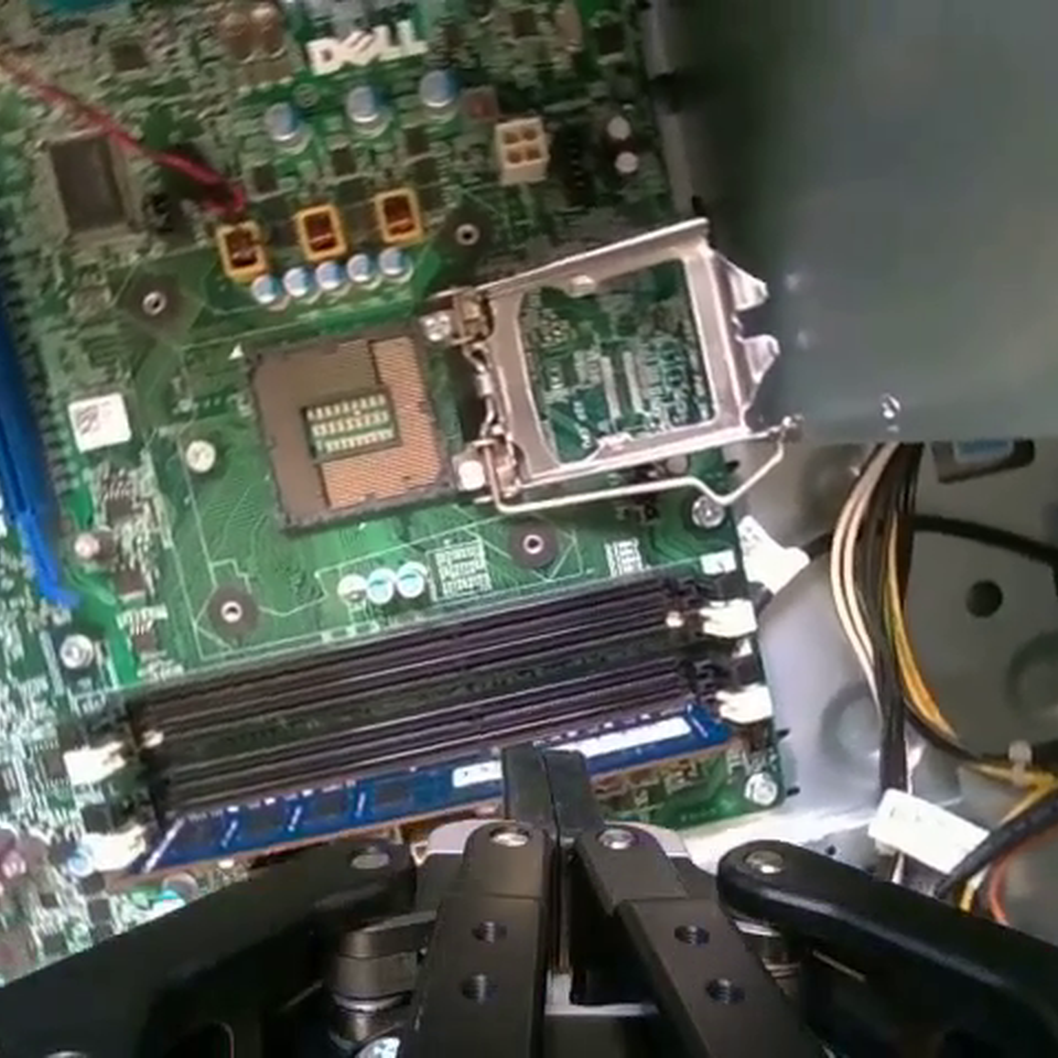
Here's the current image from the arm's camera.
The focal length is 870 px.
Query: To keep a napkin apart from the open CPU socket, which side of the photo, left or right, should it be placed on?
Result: right
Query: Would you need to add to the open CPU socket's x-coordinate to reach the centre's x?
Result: yes
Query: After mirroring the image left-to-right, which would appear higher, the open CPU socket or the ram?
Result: the open CPU socket
